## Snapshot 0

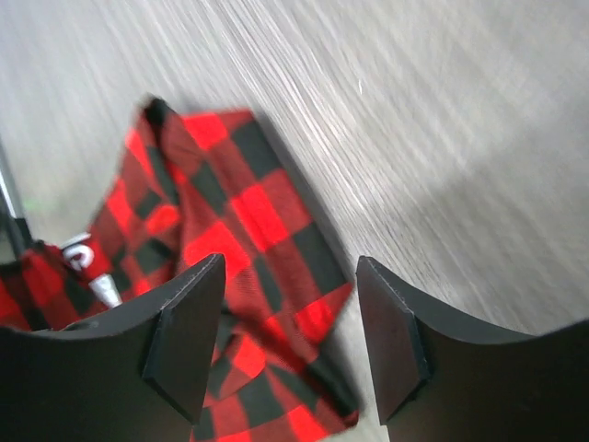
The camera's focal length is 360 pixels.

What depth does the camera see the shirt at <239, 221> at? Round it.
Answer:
23cm
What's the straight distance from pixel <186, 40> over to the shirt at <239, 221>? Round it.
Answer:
16cm
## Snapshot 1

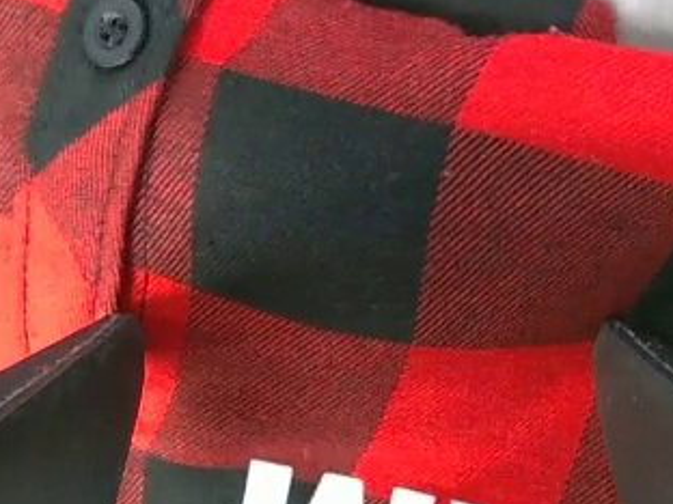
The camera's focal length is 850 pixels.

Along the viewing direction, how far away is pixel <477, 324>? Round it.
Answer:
14cm
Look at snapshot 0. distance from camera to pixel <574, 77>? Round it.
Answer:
16cm
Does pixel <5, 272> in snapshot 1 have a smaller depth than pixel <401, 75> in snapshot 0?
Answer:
yes
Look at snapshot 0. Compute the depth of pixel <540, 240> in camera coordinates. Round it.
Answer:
17cm
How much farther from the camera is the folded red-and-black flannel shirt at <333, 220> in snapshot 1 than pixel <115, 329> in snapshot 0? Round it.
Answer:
6cm
